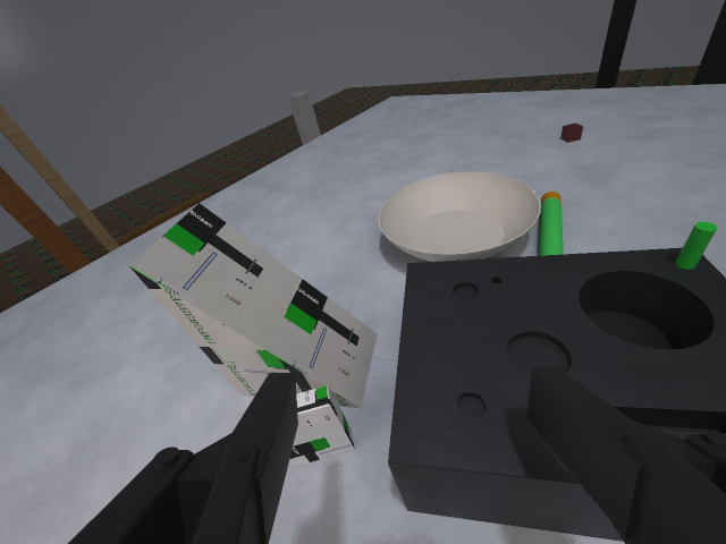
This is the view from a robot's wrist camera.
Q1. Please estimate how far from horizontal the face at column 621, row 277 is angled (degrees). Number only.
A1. 89

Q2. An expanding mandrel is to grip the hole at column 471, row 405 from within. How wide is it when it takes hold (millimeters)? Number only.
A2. 12

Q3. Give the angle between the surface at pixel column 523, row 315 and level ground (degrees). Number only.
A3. 0

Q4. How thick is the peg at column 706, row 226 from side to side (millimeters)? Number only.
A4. 8

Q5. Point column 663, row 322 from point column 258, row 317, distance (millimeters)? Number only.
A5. 242

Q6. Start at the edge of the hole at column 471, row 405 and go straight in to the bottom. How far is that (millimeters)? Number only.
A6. 4

